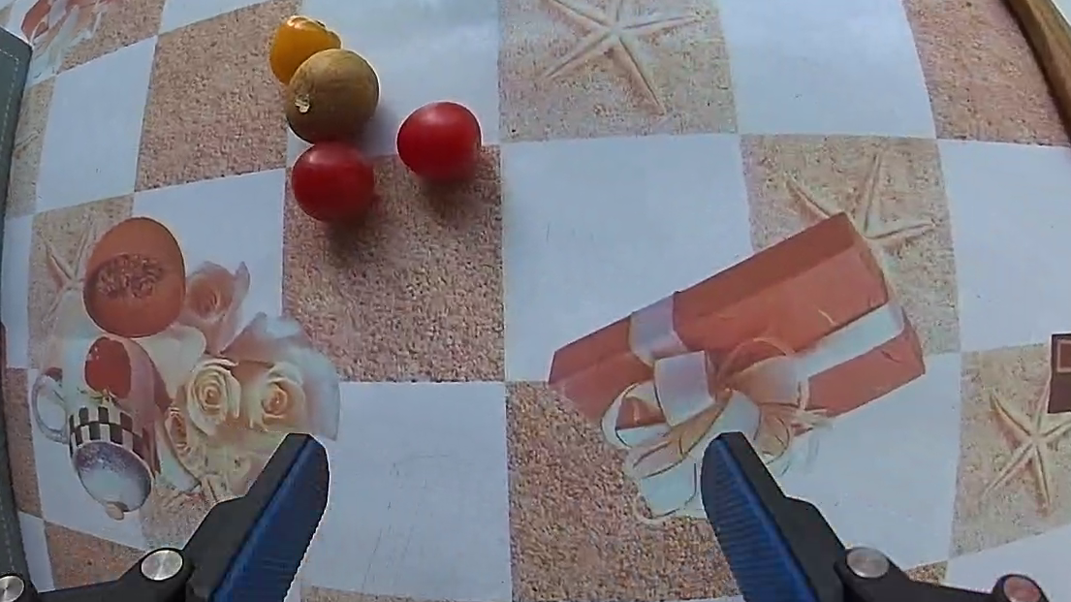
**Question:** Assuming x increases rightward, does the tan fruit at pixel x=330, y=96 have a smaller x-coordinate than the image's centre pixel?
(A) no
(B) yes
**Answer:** (B) yes

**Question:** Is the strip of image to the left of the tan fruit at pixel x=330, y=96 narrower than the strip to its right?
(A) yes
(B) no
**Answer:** (A) yes

